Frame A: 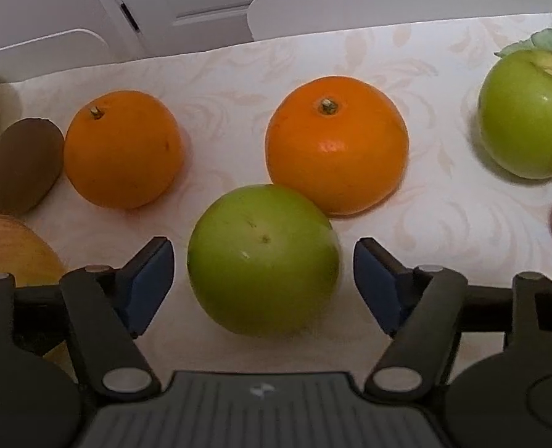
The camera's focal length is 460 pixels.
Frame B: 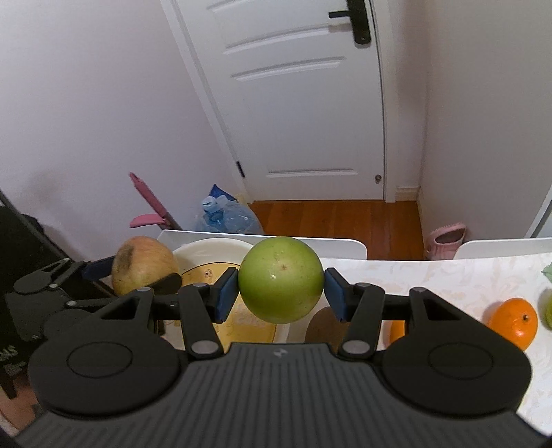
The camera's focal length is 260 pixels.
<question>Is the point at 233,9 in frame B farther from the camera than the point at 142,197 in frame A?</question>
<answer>Yep</answer>
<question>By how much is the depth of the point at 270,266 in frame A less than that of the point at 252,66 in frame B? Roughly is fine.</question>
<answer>33 in</answer>
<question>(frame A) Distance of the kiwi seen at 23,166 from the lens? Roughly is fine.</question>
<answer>9 in</answer>
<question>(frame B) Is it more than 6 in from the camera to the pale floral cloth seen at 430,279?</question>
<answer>Yep</answer>
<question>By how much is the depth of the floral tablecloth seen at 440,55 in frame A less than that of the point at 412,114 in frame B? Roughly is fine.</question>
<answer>28 in</answer>
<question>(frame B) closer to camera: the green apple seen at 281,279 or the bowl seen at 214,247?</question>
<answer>The green apple</answer>
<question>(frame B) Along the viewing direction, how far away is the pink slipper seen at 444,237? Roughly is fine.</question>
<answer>24 in</answer>
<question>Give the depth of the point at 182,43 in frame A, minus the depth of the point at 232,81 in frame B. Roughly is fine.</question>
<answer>15 in</answer>
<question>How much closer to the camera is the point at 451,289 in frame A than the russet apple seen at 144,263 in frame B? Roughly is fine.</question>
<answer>4 in</answer>
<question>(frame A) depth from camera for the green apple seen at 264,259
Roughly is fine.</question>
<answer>5 in</answer>
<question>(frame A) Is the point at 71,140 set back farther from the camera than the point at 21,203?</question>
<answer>Nope</answer>
